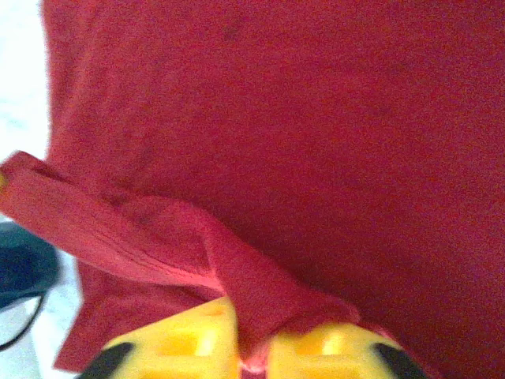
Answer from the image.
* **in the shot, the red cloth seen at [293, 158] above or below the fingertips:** above
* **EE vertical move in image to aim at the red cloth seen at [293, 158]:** up
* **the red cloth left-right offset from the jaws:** right: 2 centimetres
